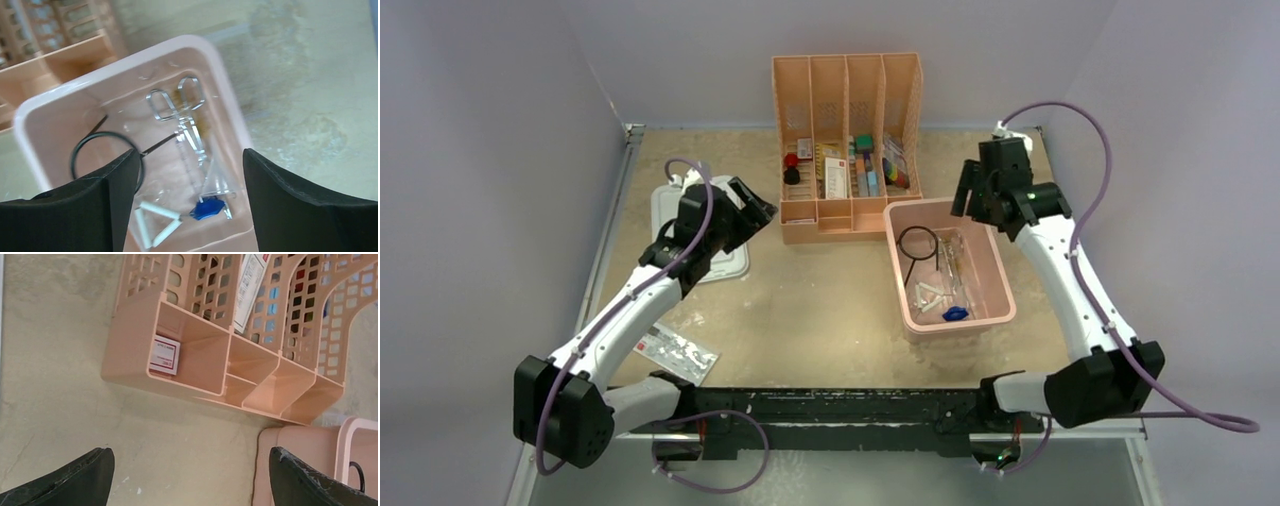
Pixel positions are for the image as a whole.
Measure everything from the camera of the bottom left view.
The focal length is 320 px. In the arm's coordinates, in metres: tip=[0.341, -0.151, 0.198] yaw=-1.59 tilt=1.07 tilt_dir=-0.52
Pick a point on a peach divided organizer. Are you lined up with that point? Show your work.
Peach divided organizer: pixel (132, 361)
Where the gripper would land if lowered straight down: (62, 434)
Offset right in the image ≈ 0.033 m
Offset up in the image ≈ 0.063 m
Image right, in the arm's axes = (cos(yaw), sin(yaw)) = (cos(-1.59), sin(-1.59)) = (-0.019, -1.000)
Image up, in the arm's axes = (-sin(yaw), cos(yaw)) = (1.000, -0.019)
Move = offset right × image right + offset up × image up = 0.033 × (-0.019, -1.000) + 0.063 × (1.000, -0.019) = (0.062, -0.034) m
Target = tip + move = (0.341, -0.151) + (0.062, -0.034) = (0.403, -0.185) m
Length of the move = √(0.062² + (-0.034)²) = 0.071 m
Lined up (within 0.02 m)? 0.071 ≥ 0.02, so no
